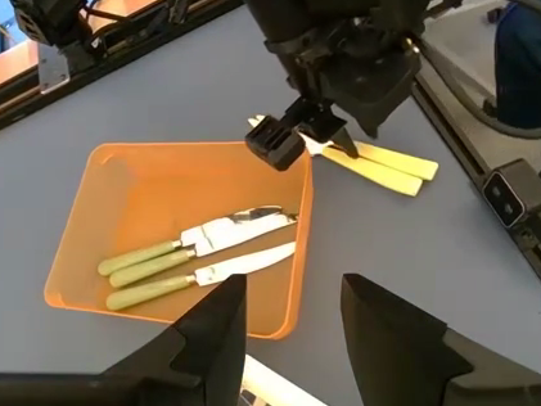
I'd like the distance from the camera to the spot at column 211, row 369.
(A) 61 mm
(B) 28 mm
(A) 61 mm
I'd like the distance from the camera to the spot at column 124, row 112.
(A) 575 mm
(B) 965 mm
(A) 575 mm
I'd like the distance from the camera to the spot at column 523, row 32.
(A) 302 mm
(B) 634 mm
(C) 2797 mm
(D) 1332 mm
(B) 634 mm
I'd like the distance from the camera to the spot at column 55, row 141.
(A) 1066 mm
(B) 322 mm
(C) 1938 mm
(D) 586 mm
(D) 586 mm
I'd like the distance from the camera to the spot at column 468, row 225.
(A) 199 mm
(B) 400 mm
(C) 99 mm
(B) 400 mm
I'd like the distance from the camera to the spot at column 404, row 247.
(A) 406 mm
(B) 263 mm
(A) 406 mm
